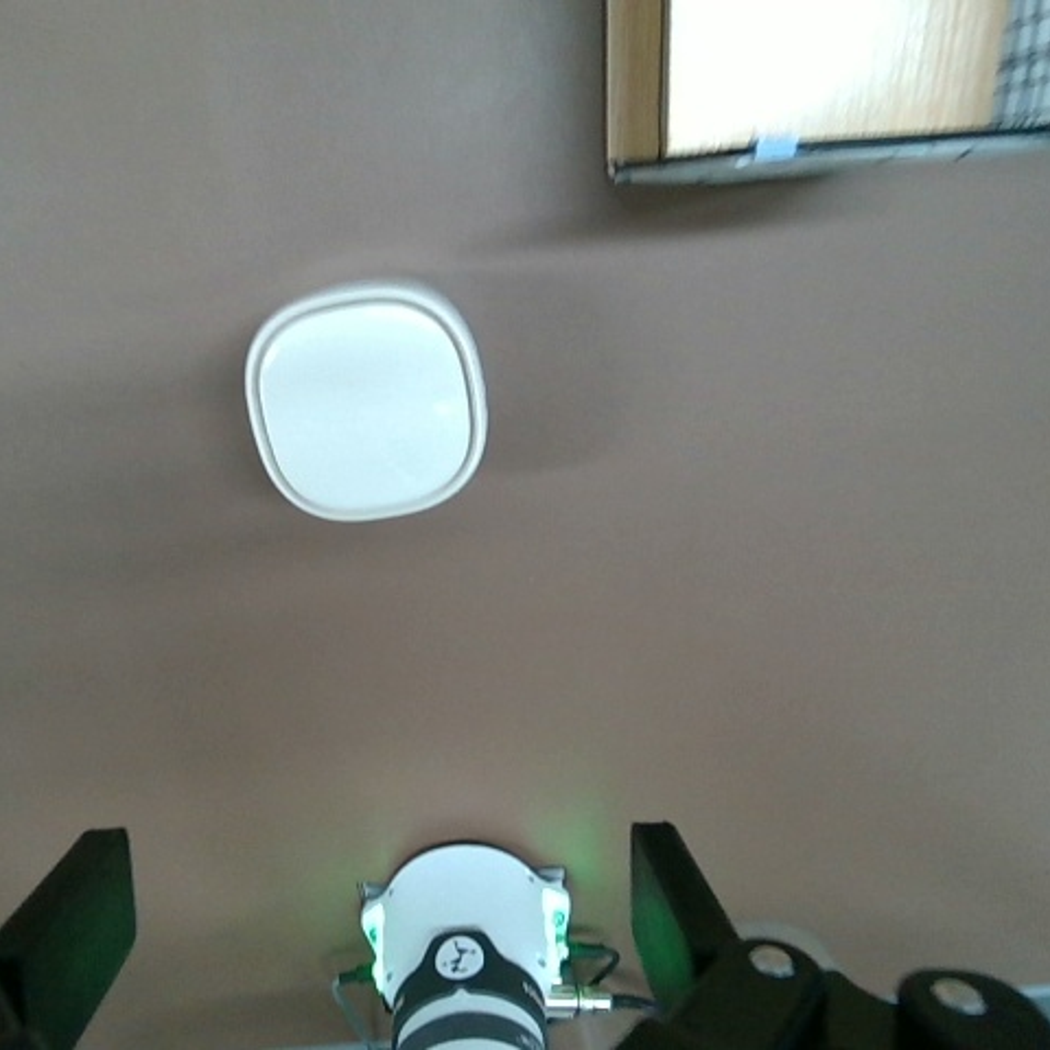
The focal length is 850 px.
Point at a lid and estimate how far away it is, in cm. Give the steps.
Location: (368, 403)
Edges: (344, 288), (389, 515)
Apparent size = sqrt((389 - 344)^2 + (515 - 288)^2) = 231 px
Physical size ≈ 13.1 cm
Depth = focal length * physical size / apparent size = 850 * 13.1 / 231 = 48.2 cm
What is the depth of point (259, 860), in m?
0.766
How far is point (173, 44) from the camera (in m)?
0.534
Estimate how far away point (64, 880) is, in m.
0.119
